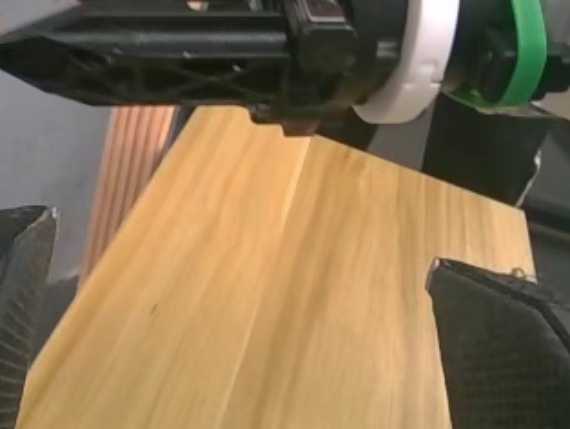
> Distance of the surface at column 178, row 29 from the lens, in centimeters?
15.8
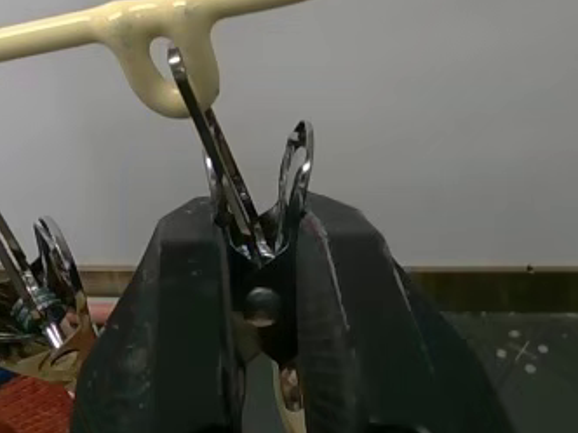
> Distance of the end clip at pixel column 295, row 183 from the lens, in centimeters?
10.0
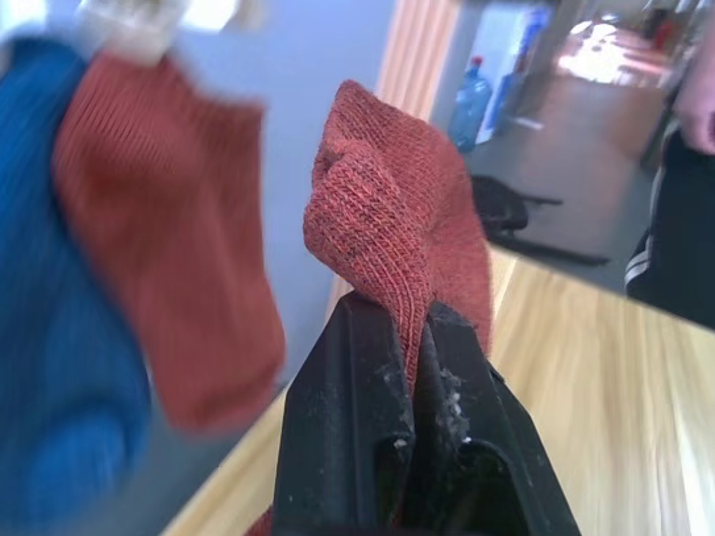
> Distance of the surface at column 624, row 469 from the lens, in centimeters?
29.3
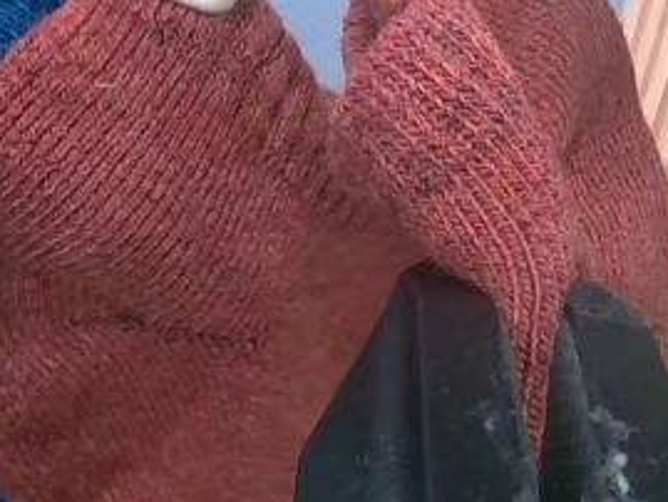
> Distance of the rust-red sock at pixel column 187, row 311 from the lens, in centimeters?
10.5
